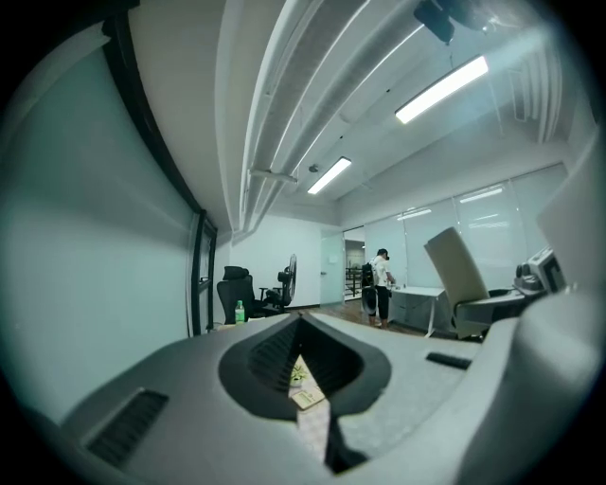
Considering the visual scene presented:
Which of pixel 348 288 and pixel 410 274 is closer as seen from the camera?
pixel 410 274

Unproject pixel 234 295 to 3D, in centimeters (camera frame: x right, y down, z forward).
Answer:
(-81.1, 63.0, 155.7)

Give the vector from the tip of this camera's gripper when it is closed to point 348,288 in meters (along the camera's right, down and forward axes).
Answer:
(1.492, 1.435, 4.264)

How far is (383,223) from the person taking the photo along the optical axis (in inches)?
121.55

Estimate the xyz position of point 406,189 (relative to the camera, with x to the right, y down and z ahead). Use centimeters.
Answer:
(216.1, -109.0, 248.6)

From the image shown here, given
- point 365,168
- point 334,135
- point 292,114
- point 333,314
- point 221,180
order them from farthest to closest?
point 333,314
point 365,168
point 334,135
point 221,180
point 292,114

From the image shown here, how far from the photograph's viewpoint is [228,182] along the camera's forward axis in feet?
3.880

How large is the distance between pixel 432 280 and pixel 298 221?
130.32 inches

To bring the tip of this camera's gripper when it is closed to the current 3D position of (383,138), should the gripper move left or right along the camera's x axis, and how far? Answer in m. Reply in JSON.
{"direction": "right", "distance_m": 1.366}

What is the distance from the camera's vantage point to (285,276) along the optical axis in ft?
6.837

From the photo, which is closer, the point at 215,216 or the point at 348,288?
the point at 215,216

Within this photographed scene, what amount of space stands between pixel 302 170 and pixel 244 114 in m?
2.454

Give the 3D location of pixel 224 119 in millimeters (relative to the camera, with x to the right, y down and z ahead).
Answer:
(-413, -656, 568)

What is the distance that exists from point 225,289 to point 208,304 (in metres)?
0.890

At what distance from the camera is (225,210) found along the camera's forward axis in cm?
137.6

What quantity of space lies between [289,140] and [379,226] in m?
2.688

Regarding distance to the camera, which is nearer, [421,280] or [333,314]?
[421,280]

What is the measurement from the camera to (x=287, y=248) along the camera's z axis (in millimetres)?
3627

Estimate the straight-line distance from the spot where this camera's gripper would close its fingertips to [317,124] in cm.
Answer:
89.1

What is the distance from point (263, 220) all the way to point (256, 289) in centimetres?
168.3

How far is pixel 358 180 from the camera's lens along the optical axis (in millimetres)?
3255

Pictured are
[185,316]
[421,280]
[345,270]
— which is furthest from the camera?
[345,270]

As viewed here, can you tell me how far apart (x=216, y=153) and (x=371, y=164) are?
3.041m

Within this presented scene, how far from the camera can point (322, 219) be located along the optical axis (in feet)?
13.855

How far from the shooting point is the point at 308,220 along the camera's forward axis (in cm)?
400.6

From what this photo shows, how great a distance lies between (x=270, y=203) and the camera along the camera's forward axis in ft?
5.693

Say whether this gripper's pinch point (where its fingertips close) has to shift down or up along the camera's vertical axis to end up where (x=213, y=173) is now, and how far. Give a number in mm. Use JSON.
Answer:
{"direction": "up", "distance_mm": 483}
